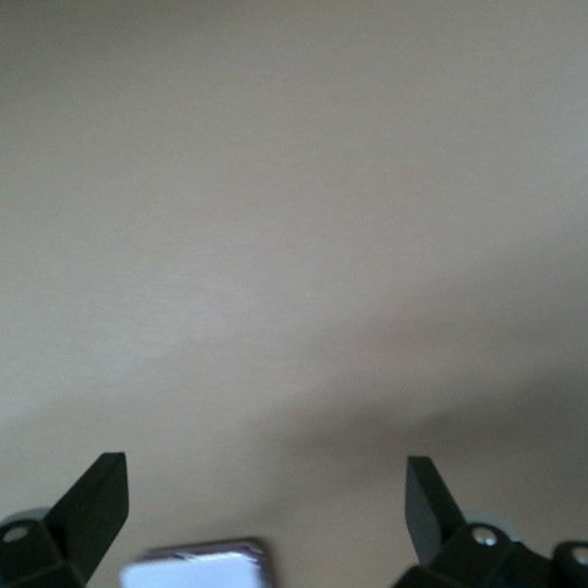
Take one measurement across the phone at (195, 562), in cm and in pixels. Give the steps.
Real size ≈ 7.3 cm
Endpoints: (132, 562), (268, 562)
Size in pixels = 268 - 132 = 136 px
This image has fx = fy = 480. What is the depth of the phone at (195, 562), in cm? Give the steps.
Distance = focal length × real size / size in pixels = 480 × 7.3 / 136 = 25.8 cm
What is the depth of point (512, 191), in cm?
23.8
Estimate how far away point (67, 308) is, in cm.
27.2
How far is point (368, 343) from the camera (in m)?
0.247
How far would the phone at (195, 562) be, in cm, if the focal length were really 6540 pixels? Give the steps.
Distance = focal length × real size / size in pixels = 6540 × 7.3 / 136 = 351.0 cm
